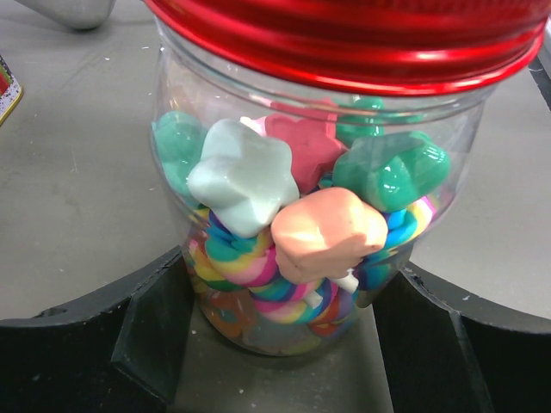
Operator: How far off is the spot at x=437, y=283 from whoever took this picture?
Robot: About 3.7 inches.
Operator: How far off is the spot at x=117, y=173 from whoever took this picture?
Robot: About 7.0 inches.
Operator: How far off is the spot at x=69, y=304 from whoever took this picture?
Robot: About 3.2 inches.
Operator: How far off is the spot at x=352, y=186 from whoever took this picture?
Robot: About 2.6 inches.
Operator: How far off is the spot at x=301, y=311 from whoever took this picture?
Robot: About 3.4 inches.
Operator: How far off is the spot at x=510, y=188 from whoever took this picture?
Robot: About 7.8 inches.
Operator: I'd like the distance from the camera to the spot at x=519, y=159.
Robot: About 8.4 inches.
